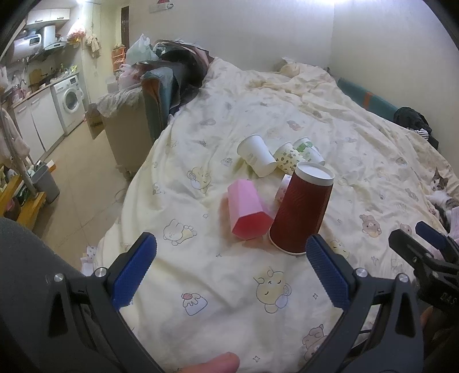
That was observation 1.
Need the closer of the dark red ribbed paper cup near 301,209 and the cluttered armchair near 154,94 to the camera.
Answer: dark red ribbed paper cup
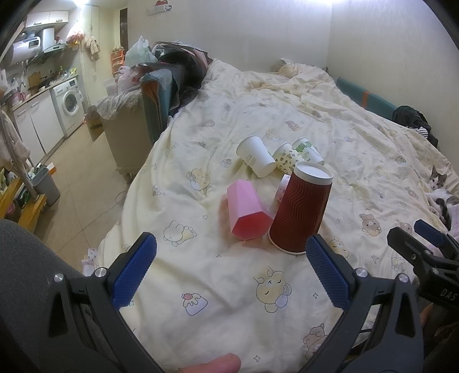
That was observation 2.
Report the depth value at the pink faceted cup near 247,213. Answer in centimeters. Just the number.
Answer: 25.3
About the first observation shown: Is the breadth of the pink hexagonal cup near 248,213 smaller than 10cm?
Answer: Yes.
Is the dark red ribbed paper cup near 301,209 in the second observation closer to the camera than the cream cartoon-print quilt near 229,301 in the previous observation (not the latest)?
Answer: No.
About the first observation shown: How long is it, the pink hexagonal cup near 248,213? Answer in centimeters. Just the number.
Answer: 10.6
